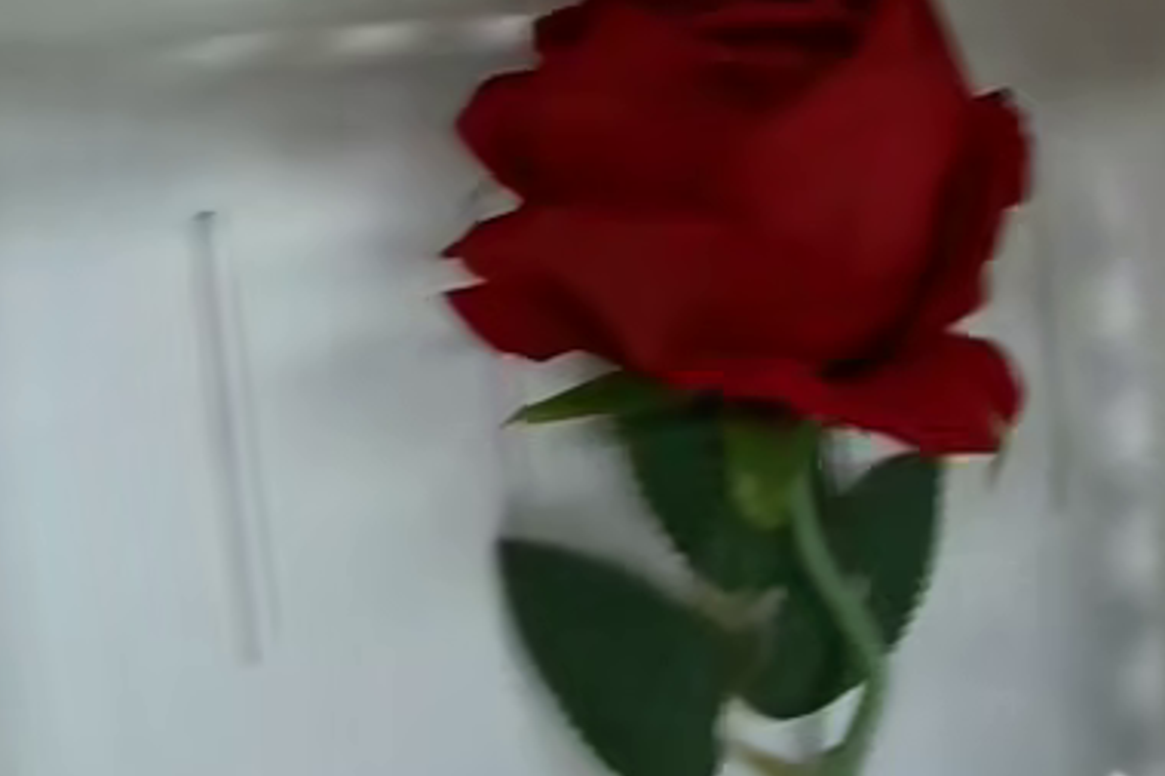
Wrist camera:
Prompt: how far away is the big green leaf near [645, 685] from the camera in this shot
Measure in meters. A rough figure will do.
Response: 0.21 m or so.

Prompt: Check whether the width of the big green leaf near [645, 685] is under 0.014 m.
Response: no

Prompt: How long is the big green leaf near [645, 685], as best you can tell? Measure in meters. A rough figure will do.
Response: 0.05 m end to end.

